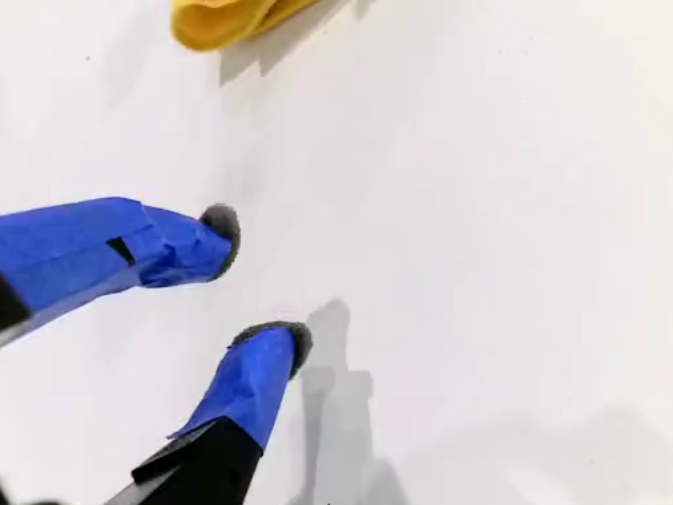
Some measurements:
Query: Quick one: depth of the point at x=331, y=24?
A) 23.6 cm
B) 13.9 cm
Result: A
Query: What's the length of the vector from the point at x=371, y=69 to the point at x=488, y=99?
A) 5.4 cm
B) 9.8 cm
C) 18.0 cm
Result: A
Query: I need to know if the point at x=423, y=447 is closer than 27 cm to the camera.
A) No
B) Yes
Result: B
